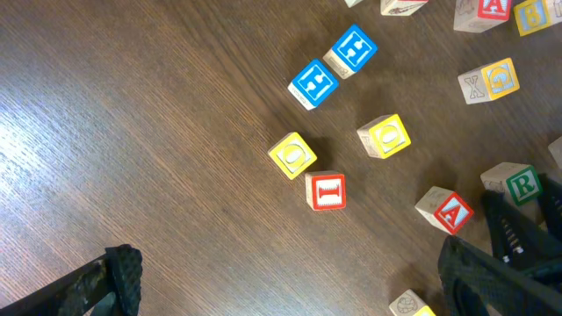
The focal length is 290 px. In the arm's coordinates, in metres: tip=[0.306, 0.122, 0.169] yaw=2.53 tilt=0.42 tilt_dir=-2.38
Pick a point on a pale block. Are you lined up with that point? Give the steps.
Pale block: pixel (325, 183)
Where the gripper would land: (263, 184)
Error right in the image ≈ 0.053 m
Error up in the image ≈ 0.005 m
Image right, in the arm's axes = (cos(yaw), sin(yaw)) = (cos(2.53), sin(2.53)) = (-0.819, 0.574)
Image up, in the arm's axes = (-sin(yaw), cos(yaw)) = (-0.574, -0.819)
Move = error right · image right + error up · image up = 0.053 · (-0.819, 0.574) + 0.005 · (-0.574, -0.819) = (-0.046, 0.026) m
Goal = tip + move = (0.306, 0.122) + (-0.046, 0.026) = (0.260, 0.148) m
Length of the move = √((-0.046)² + 0.026²) = 0.053 m
Lined up (within 0.02 m)? 0.053 ≥ 0.02, so no
